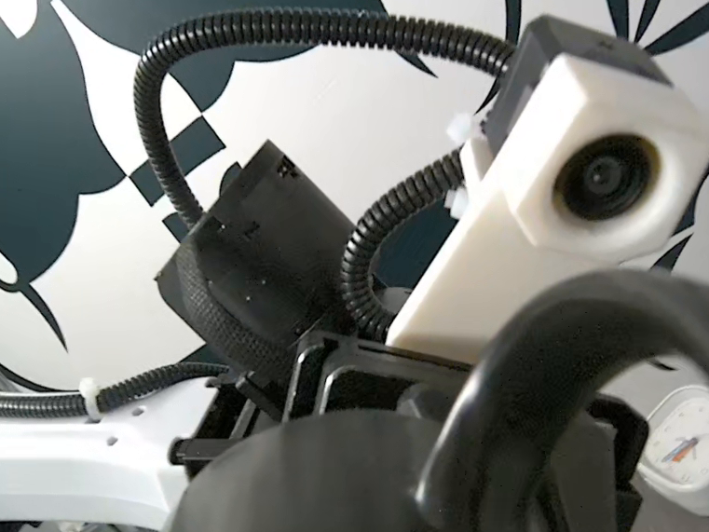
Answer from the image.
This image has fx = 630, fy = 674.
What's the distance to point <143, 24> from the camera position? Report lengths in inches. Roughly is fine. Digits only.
22
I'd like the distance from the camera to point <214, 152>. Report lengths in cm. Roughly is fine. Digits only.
60
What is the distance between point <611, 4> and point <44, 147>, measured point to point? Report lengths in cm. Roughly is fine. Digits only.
52
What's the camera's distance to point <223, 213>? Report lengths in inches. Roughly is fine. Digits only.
8
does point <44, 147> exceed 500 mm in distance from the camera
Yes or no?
yes
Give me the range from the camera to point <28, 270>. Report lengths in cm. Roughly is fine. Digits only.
66
